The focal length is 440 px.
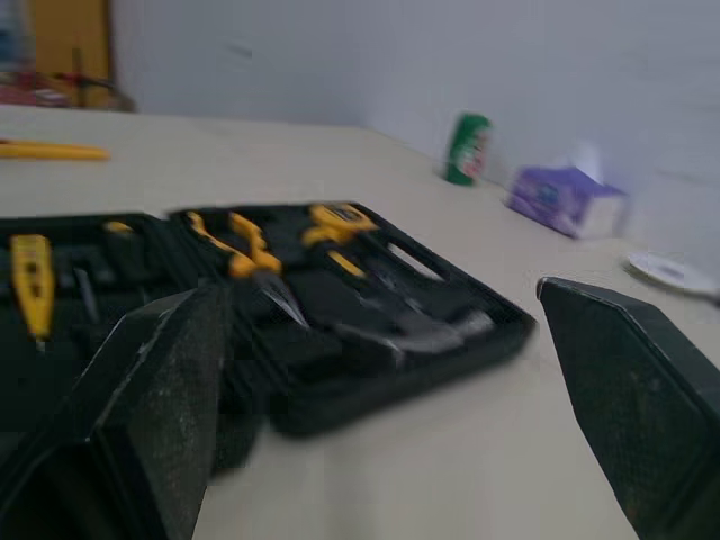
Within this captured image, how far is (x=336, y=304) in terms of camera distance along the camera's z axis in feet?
0.92

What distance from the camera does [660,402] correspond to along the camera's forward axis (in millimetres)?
62

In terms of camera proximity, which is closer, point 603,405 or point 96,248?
point 603,405

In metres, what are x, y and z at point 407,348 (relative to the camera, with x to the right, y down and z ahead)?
(0.026, 0.044, 0.251)

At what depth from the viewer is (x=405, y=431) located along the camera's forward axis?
215 mm

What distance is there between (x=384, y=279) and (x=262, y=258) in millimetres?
87

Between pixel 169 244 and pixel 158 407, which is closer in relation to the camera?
pixel 158 407

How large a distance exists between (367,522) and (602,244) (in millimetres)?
505

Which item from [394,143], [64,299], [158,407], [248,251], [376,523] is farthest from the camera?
[394,143]

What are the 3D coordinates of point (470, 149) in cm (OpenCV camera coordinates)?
(16.8, -18.9, 68.5)

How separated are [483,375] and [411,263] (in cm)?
13.0

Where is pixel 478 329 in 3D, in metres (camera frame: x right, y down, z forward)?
(0.076, 0.038, 0.291)

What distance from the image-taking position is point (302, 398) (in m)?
0.20

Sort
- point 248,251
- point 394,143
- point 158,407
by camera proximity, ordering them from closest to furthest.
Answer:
point 158,407
point 248,251
point 394,143

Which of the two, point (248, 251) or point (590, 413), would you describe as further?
point (248, 251)

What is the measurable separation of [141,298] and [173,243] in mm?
62

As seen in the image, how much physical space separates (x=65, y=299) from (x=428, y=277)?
0.762ft

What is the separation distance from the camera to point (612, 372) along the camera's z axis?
7.3 centimetres

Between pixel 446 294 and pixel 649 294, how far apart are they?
256mm

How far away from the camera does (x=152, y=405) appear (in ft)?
0.19

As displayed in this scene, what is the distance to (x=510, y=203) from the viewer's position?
0.64m

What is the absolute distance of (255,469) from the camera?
7.22 inches

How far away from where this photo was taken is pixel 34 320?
0.22 metres
